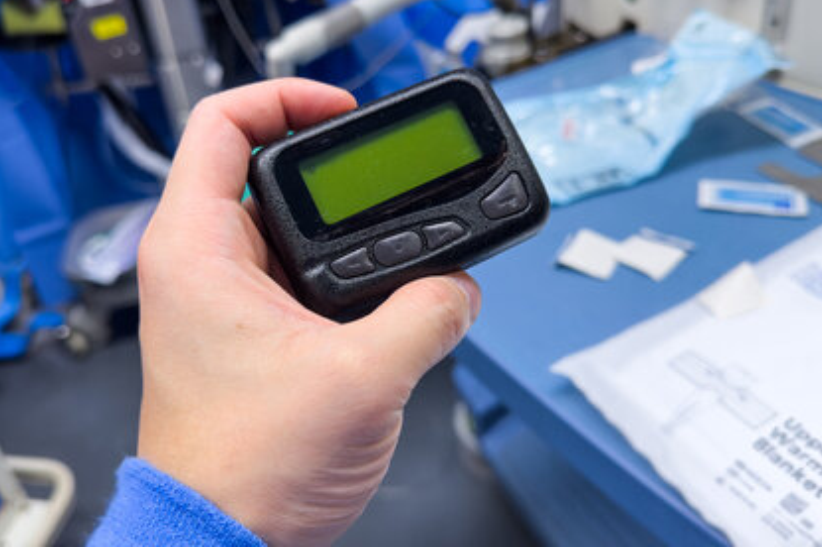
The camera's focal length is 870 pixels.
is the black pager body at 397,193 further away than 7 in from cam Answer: yes
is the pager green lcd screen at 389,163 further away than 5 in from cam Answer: yes
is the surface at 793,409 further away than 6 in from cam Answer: yes
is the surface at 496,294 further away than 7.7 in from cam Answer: yes
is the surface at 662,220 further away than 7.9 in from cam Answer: yes
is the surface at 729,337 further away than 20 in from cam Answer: no
